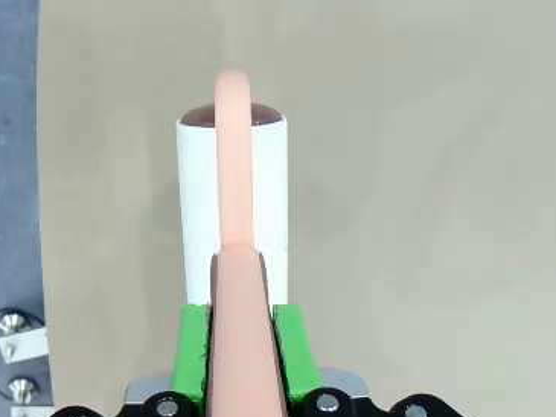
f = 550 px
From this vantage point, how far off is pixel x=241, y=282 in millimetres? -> Roughly 147 millimeters from the viewpoint.
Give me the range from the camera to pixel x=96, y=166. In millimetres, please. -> Close to 290 millimeters.
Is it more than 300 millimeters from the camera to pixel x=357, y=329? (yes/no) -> yes
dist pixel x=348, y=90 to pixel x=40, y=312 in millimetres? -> Around 1010 millimeters.
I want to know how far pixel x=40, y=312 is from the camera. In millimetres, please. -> Estimated at 1116 millimeters.
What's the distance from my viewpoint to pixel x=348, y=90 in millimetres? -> 331 millimeters.
